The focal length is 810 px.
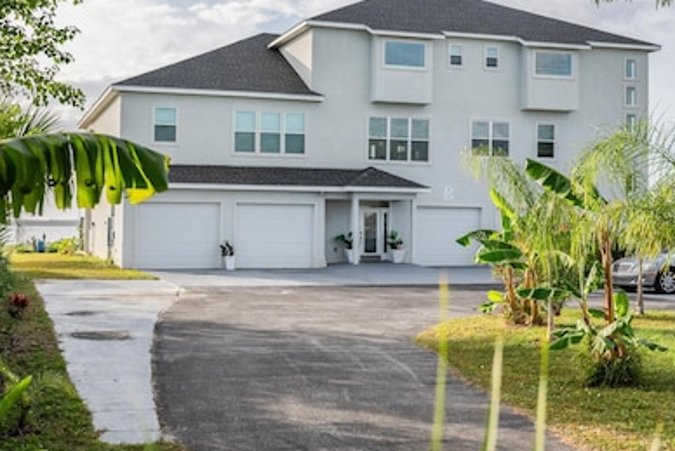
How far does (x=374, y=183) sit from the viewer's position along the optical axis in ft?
92.9

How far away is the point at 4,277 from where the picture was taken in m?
11.4

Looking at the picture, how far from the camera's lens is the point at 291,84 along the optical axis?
2875cm

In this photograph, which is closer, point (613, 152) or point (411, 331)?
point (613, 152)

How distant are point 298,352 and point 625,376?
4332 mm

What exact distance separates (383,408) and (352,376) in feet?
5.10

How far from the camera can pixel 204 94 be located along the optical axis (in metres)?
26.9

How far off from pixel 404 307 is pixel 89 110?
70.7ft

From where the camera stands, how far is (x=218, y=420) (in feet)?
26.5

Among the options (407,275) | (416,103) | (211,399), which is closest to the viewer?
(211,399)

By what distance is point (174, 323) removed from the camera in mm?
14373

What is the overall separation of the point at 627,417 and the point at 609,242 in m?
3.27

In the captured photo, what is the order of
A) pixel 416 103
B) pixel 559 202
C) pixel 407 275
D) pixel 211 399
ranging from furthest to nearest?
pixel 416 103, pixel 407 275, pixel 559 202, pixel 211 399

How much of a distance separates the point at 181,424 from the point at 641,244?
509 centimetres

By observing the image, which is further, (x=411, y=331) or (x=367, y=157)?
(x=367, y=157)

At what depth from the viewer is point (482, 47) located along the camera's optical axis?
102ft

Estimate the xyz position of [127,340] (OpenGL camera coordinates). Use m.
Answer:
(-3.24, -1.78, -12.35)

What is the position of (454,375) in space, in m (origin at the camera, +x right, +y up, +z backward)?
(1.52, -1.96, -10.97)

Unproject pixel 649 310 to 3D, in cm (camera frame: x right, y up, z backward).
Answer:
(663, -180, -1818)

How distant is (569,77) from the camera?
104 ft

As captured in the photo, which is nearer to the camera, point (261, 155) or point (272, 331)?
point (272, 331)

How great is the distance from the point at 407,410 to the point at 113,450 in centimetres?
328

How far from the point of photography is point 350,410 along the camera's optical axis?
28.4 feet
